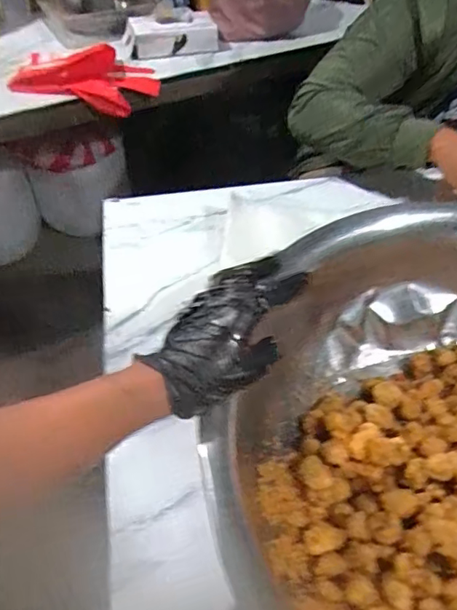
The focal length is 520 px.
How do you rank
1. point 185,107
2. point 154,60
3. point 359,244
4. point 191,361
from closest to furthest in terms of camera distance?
point 191,361
point 359,244
point 154,60
point 185,107

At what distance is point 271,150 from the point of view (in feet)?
5.907

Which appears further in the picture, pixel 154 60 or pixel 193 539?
pixel 154 60

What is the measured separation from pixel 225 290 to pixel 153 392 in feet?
0.367

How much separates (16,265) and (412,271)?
5.525 feet

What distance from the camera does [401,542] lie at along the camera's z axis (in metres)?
0.486

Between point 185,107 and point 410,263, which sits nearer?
point 410,263

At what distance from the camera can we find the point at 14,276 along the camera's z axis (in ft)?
6.537

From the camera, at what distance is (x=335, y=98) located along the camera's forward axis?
0.844 meters

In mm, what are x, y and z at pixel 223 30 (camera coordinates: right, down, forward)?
(-15, -778, 1461)

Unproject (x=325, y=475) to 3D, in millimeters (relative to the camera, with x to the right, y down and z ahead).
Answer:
(96, 169, 522)

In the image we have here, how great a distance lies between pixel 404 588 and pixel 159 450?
0.278m

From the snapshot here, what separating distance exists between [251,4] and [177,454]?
1244 mm

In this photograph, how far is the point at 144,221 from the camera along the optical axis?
2.891 feet

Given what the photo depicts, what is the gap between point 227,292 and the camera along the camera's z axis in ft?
1.480

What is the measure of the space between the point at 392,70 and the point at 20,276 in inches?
62.34

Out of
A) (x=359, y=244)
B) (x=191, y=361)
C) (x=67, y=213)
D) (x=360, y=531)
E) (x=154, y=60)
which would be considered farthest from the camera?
(x=67, y=213)

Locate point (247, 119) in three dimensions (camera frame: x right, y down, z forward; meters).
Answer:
(0.062, -0.600, 1.666)

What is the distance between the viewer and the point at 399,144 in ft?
2.616

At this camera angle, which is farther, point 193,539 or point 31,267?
point 31,267

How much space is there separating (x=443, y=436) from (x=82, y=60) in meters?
1.141

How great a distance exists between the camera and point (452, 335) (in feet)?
2.180

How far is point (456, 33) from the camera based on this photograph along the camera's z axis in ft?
2.636
